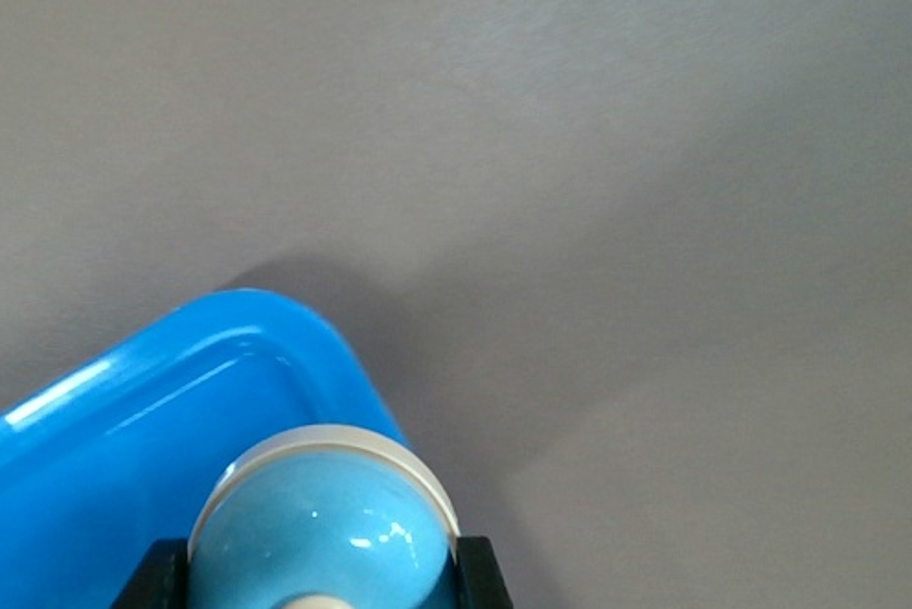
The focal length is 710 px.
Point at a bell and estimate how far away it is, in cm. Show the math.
Location: (317, 556)
Opposite edges: (188, 583), (453, 583)
Size in the image = 453 − 188 = 265 px
True size ≈ 5.4 cm
Depth = focal length × true size / size in the image = 710 × 5.4 / 265 = 14.5 cm
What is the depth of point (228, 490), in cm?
14.9
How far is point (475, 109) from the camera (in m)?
0.229
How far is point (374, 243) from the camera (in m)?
0.236
